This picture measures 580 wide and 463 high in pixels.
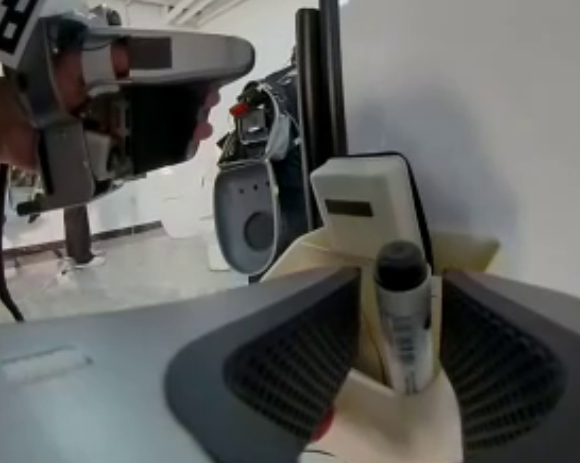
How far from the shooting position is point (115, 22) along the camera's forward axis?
21.7cm

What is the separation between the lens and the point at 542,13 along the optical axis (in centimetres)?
10.7

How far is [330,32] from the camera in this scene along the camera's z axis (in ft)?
0.713

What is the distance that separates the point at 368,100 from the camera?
214mm

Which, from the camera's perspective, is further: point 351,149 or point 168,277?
point 168,277

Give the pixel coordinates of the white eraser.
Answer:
(368, 198)

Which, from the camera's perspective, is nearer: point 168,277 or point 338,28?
point 338,28

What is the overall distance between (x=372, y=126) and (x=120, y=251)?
13.290 feet

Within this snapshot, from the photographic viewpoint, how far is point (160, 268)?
10.572 feet

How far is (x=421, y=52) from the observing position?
6.70 inches

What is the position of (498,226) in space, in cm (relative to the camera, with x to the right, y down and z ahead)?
(12.6, 0.4, 17.6)

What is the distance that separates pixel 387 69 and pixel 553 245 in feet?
0.529

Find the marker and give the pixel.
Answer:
(400, 343)

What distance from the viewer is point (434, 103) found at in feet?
0.582

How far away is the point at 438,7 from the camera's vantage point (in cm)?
15.0

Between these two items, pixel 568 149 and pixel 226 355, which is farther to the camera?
pixel 568 149

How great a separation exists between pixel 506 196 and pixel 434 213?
0.052m

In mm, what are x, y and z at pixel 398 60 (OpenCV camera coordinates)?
(69, -113, 185)

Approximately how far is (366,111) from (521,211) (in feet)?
0.424
